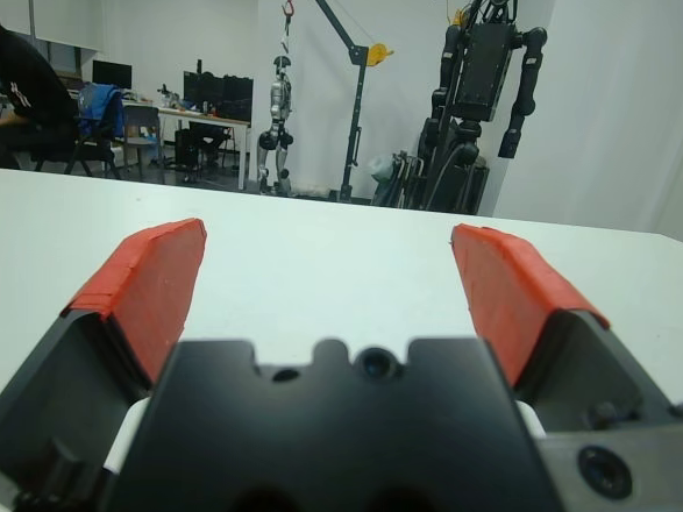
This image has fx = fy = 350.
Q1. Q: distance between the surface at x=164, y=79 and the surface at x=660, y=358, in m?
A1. ~4.05 metres

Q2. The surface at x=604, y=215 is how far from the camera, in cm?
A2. The camera is 245 centimetres from the surface at x=604, y=215.

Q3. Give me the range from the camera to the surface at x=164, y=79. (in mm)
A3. I'd estimate 3347 millimetres.

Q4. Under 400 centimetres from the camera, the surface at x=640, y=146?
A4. yep

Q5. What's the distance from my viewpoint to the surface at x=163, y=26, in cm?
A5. Maybe 318 centimetres.

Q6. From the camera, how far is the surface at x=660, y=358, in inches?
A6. Roughly 11 inches from the viewpoint.

